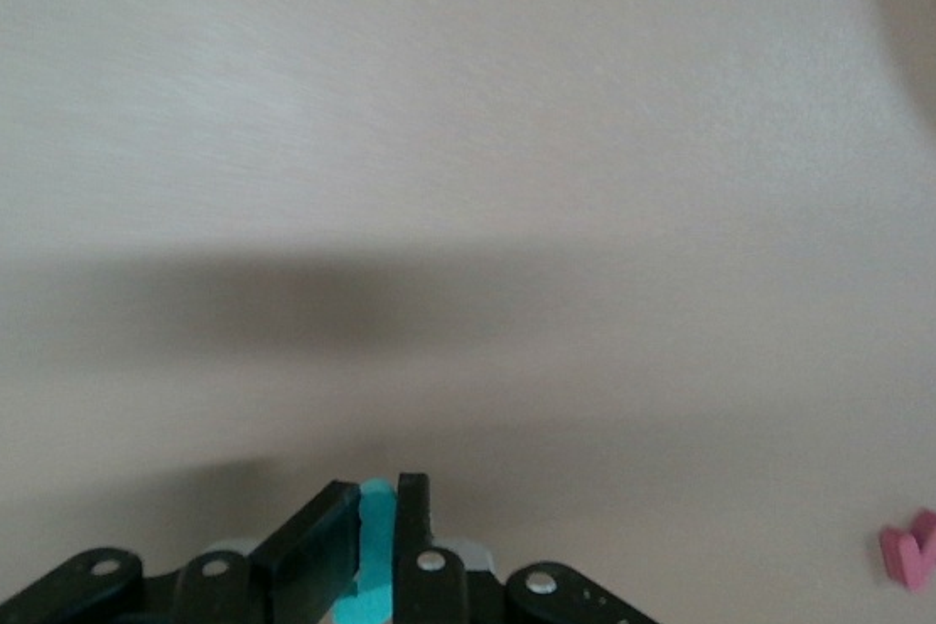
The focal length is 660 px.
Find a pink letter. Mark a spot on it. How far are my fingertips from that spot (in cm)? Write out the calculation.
Where the fingertips would meet: at (369, 512), depth ≈ 16.4 cm
Pink letter: at (914, 548), depth ≈ 23.2 cm
Forward = object depth - fingertip depth = 23.2 - 16.4 = 6.8 cm
Right of the fingertips ≈ 19.1 cm
Down from the fingertips ≈ 3.9 cm
Distance = sqrt(forward^2 + right^2 + down^2) = sqrt(6.8^2 + 19.1^2 + 3.9^2) = 20.6 cm
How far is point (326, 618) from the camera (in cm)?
19.4
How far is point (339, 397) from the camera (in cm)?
19.1
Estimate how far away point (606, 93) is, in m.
0.199
